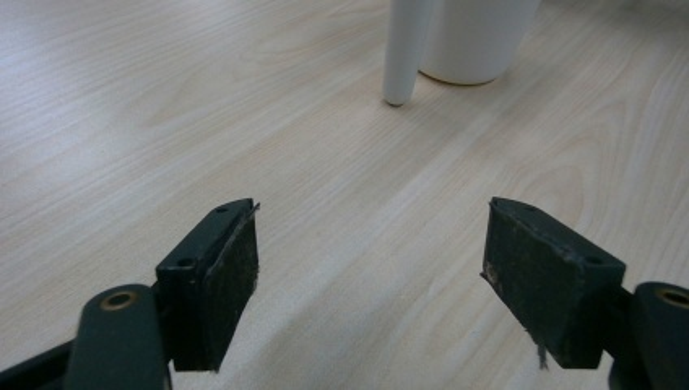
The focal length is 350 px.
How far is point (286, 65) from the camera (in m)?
0.227
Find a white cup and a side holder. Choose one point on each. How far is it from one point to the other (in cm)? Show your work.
White cup: pixel (475, 41), depth ≈ 19.4 cm
Side holder: pixel (403, 49), depth ≈ 17.4 cm
Difference across the image ≈ 4.5 cm
Depth difference = 19.4 - 17.4 = 2.0 cm
Total distance = √(difference across the image² + depth difference²) = √(4.5² + 2.0²) = 4.9 cm
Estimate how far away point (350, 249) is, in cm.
14.9
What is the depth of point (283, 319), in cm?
13.0
